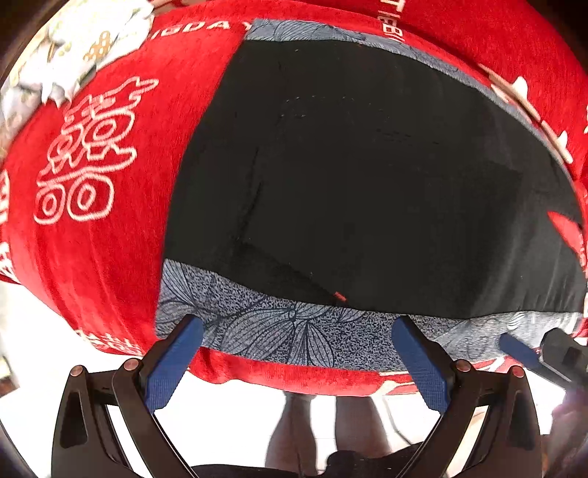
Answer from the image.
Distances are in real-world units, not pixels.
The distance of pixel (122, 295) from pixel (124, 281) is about 1.5 centimeters.
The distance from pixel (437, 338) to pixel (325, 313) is 10.0 centimeters.
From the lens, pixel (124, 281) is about 16.2 centimeters away.
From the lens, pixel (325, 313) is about 15.0 centimeters away.
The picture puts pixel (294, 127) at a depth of 15.7 centimeters.
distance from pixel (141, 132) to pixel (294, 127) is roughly 14.5 centimeters
